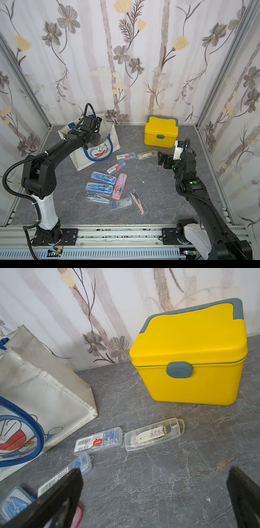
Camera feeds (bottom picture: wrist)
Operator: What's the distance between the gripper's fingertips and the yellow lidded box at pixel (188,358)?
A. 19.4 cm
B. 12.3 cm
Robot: A. 19.4 cm
